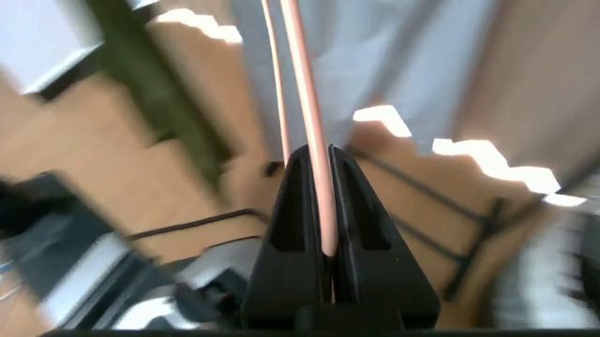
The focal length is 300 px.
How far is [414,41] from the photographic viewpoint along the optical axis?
0.618 meters

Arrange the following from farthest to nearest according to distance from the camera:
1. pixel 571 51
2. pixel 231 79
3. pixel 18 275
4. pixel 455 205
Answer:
pixel 231 79 → pixel 455 205 → pixel 571 51 → pixel 18 275

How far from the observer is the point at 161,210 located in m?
1.221

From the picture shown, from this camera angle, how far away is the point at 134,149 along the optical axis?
54.09 inches

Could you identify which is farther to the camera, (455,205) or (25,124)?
(25,124)

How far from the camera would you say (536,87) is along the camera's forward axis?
2.554 ft

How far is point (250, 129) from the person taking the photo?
1.303 meters

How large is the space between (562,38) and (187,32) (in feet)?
5.024

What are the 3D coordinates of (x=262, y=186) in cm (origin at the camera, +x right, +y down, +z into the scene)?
(-14.1, 7.1, 118.9)

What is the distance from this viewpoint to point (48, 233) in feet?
1.593

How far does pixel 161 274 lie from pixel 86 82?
5.198ft

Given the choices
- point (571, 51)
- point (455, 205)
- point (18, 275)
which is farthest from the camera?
point (455, 205)

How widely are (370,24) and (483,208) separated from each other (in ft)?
2.368

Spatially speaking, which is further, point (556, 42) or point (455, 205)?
point (455, 205)

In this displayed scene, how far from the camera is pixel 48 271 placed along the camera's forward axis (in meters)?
0.459

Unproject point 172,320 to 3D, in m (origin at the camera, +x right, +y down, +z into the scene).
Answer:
(-0.172, 0.210, 0.416)

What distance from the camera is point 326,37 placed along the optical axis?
23.56 inches

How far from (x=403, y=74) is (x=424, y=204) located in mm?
491

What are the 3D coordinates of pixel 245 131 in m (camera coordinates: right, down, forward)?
(-0.227, -0.158, 1.304)

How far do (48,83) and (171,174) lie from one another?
0.965 meters

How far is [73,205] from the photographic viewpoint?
503 mm

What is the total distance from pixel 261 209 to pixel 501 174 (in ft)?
2.743
